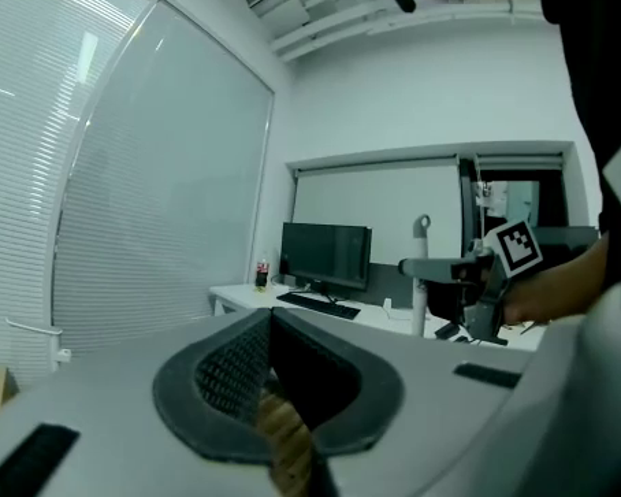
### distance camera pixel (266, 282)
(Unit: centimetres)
Roughly 136.7 centimetres.

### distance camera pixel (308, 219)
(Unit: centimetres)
Roughly 170.1 centimetres.

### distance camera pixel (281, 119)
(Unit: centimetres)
Roughly 154.9 centimetres.

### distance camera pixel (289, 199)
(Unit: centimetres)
Roughly 177.0 centimetres.

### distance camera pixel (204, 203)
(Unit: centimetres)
Roughly 105.1 centimetres.

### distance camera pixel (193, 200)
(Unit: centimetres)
Roughly 98.3 centimetres.

